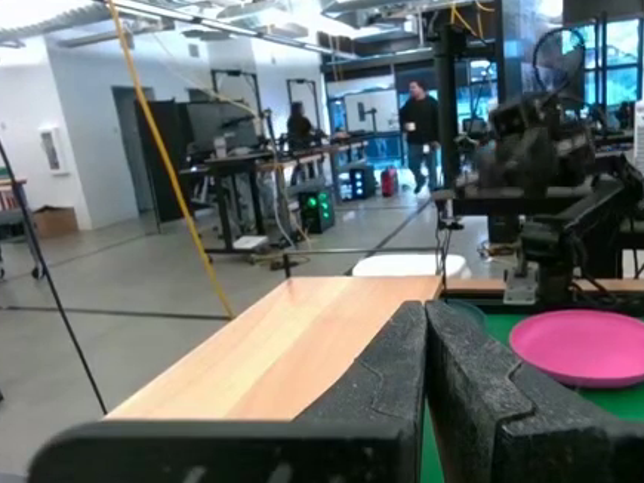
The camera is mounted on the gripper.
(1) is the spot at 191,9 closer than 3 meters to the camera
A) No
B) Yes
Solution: A)
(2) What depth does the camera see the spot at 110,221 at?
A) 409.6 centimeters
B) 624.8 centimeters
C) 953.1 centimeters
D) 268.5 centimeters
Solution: B)
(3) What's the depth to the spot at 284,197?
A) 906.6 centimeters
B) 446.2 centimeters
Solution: B)
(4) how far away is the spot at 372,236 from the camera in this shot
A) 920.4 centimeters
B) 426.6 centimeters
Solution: B)
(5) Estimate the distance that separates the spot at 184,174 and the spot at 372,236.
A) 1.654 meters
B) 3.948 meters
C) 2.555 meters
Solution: A)
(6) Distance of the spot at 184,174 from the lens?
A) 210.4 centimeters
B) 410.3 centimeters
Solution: B)
